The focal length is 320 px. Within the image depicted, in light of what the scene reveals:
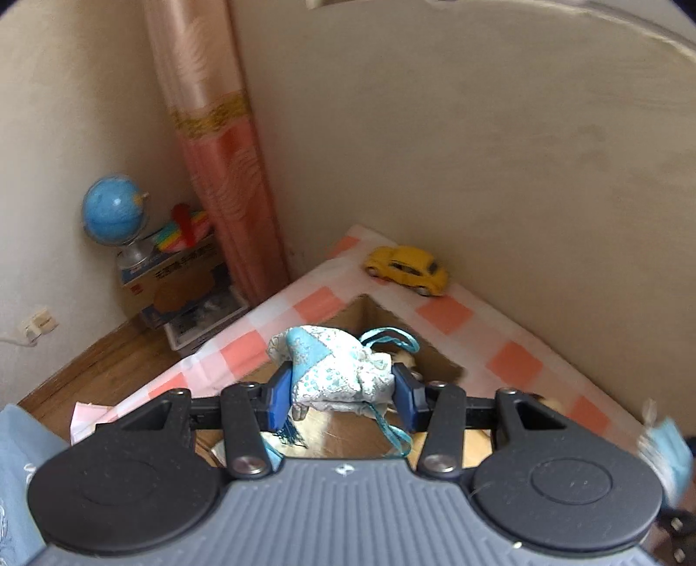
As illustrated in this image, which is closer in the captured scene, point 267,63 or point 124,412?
point 124,412

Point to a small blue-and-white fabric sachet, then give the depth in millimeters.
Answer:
(335, 370), 137 millimeters

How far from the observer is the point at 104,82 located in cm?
59.8

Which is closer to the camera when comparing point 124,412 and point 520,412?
point 520,412

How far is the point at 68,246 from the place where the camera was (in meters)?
0.771

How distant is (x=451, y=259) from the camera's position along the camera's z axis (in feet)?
1.381

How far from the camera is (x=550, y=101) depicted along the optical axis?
0.204 meters

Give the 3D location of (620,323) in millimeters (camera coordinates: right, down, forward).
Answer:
(287, 32, 247)

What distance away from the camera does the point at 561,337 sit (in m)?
0.324

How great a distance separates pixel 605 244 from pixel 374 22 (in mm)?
350

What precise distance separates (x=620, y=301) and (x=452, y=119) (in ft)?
0.853

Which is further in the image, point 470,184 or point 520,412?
point 470,184

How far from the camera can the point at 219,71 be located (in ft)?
1.721

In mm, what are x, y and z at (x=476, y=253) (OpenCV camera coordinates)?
(163, -49, 379)

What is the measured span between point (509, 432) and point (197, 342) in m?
1.019

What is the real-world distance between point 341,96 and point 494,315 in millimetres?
370

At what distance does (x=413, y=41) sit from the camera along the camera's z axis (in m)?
0.270

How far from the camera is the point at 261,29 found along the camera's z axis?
0.440 meters
